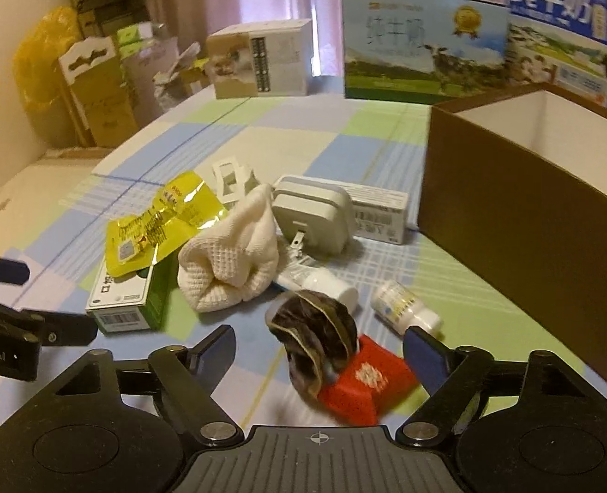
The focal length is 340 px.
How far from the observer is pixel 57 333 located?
0.142 m

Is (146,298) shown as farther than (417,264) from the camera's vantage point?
No

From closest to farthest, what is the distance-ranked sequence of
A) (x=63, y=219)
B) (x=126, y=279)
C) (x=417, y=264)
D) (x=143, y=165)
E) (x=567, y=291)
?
(x=567, y=291), (x=126, y=279), (x=417, y=264), (x=63, y=219), (x=143, y=165)

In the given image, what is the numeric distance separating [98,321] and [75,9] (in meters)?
1.742

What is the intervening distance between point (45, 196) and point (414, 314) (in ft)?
4.326

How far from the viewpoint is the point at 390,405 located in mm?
189

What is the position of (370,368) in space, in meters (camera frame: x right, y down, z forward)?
(0.038, 0.069, 0.185)

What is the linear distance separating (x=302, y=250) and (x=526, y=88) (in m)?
0.308

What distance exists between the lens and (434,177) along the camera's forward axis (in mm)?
259

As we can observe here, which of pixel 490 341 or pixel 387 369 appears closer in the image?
pixel 387 369

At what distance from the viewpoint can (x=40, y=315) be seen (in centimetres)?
13.2

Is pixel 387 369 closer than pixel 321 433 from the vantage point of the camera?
No

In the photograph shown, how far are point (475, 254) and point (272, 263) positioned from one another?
16.1 cm

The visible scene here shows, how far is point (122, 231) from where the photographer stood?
0.279 m

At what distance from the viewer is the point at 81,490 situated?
0.035 m

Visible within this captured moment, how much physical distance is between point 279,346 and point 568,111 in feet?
1.367

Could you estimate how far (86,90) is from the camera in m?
1.029

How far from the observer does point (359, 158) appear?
0.411 metres

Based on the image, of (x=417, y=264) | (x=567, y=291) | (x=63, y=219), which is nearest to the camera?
(x=567, y=291)

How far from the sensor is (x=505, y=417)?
54 millimetres

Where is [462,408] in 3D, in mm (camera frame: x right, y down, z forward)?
(33, 34, 62)

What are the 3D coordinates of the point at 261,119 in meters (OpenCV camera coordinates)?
(-0.068, -0.203, 0.525)

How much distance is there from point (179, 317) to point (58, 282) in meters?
0.163
